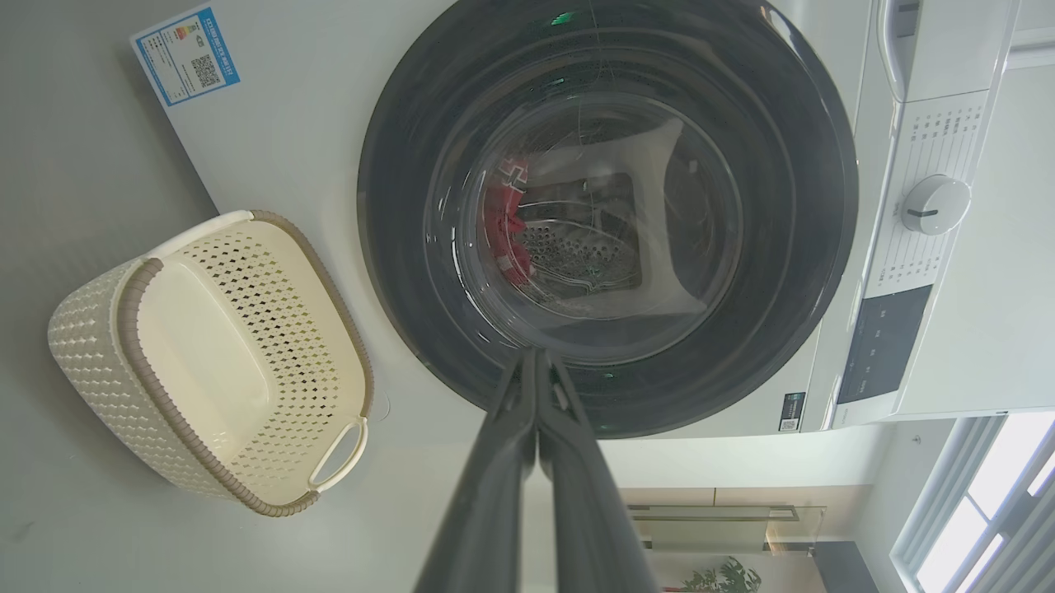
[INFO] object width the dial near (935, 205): 2.0 in
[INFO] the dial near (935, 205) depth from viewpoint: 13.3 in
